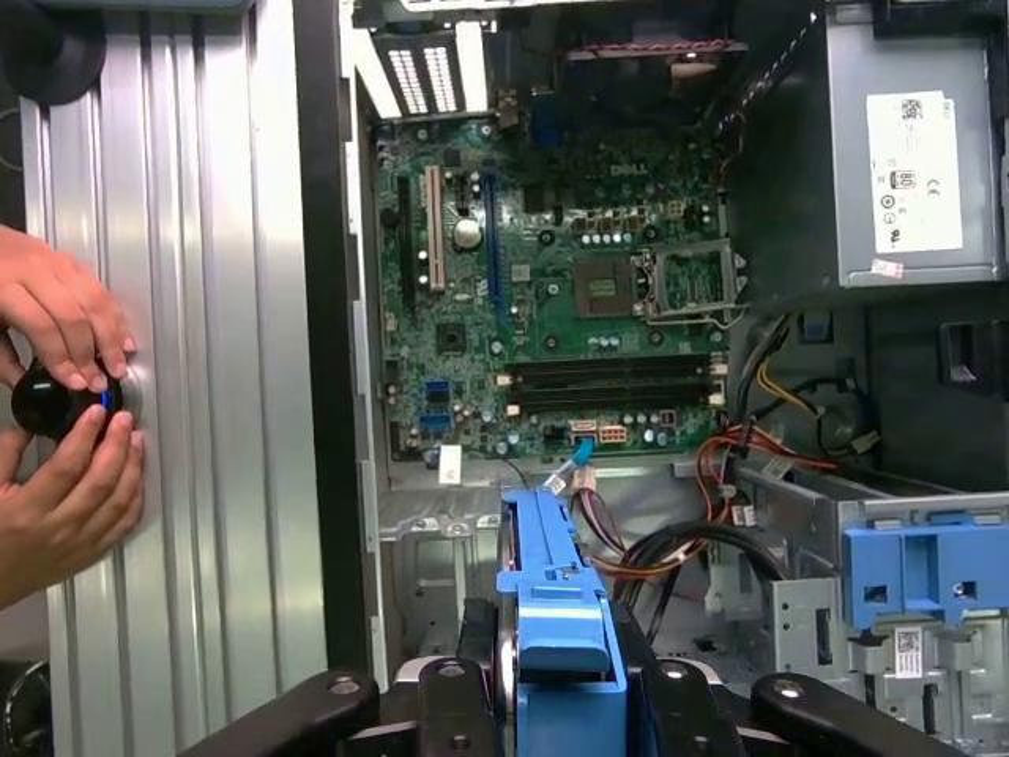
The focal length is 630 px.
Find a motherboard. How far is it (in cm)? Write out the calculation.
Position in the image: (558, 283)
Endpoints: (553, 147), (563, 453)
Size in pixels = sqrt((563 - 553)^2 + (453 - 147)^2) = 306 px
Real size ≈ 21.8 cm
Depth = focal length * real size / size in pixels = 630 * 21.8 / 306 = 44.9 cm
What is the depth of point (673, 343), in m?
0.45
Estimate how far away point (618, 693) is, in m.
0.11
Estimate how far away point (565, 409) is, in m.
0.44
